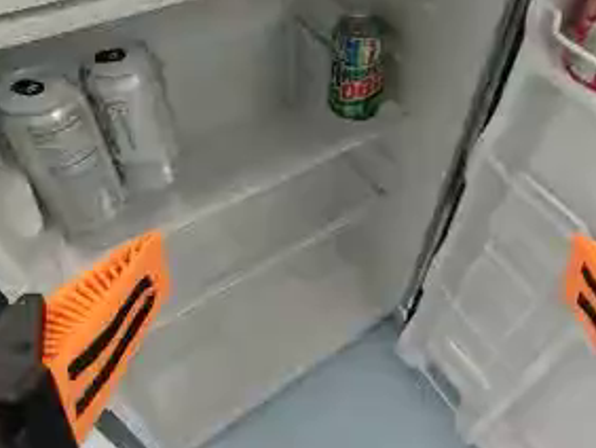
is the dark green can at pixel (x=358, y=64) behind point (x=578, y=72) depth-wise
Yes.

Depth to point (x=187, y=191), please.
Point (x=187, y=191) sits 548 mm from the camera.

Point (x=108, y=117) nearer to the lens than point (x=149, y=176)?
Yes.

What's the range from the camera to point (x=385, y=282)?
The camera sees point (x=385, y=282) at a depth of 820 mm.

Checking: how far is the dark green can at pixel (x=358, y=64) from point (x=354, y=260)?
The real-world distance between the dark green can at pixel (x=358, y=64) and point (x=354, y=260) is approximately 429 mm.

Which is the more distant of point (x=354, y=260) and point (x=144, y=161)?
Of point (x=354, y=260) and point (x=144, y=161), the more distant from the viewpoint is point (x=354, y=260).

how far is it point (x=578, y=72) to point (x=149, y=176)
The direct distance between point (x=578, y=72) and point (x=149, y=176) works out to 391 mm.

